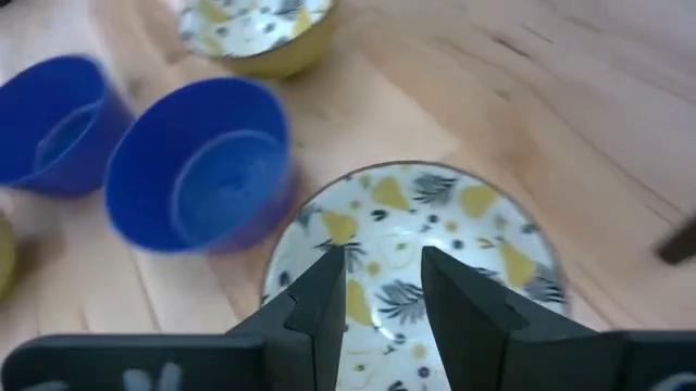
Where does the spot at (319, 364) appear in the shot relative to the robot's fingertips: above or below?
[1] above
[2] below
[2] below
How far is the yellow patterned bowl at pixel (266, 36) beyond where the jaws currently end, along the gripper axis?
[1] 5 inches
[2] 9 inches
[2] 9 inches
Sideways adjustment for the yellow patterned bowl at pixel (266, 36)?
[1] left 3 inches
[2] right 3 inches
[1] left 3 inches
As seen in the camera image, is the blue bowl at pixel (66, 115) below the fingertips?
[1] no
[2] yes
[1] no
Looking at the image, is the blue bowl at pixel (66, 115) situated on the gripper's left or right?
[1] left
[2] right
[1] left
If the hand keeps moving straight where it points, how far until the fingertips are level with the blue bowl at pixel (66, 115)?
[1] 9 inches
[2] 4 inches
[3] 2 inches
[1] 9 inches
